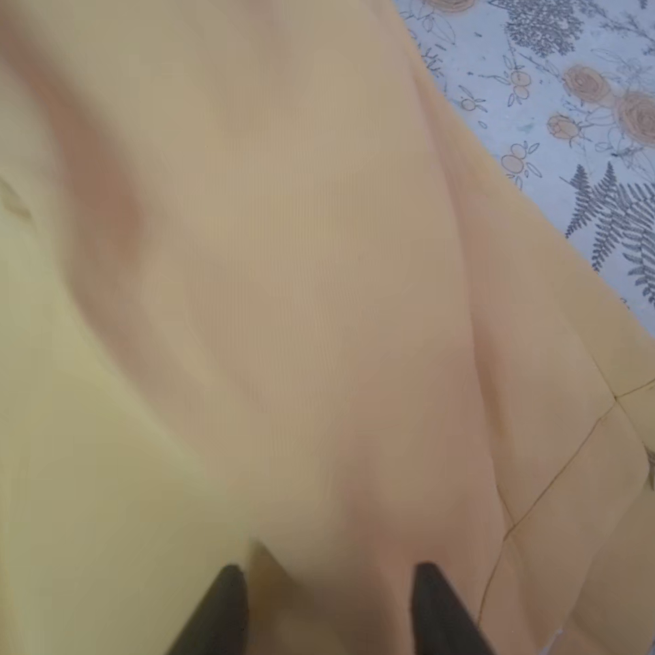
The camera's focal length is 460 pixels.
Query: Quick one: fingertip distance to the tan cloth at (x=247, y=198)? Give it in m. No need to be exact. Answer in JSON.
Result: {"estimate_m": 0.09}
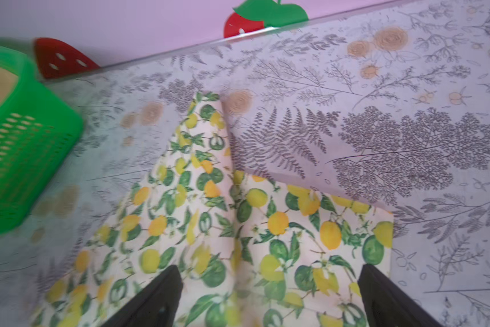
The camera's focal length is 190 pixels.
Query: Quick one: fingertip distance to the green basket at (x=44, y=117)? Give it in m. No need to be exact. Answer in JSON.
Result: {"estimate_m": 0.39}
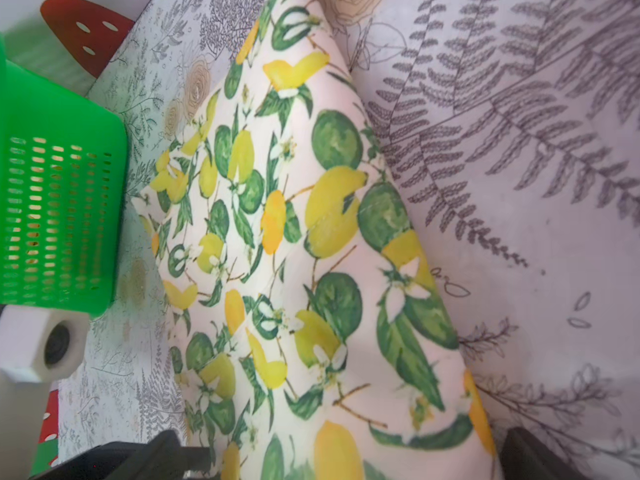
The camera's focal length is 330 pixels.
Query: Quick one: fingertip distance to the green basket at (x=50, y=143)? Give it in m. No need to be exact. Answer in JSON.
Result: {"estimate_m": 0.33}
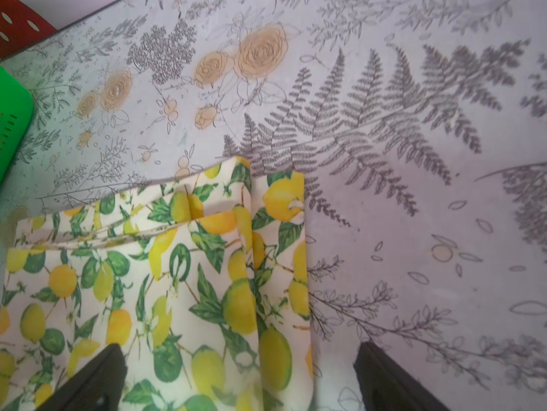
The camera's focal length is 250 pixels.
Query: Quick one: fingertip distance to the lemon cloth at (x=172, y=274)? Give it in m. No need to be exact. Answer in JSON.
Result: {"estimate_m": 0.07}
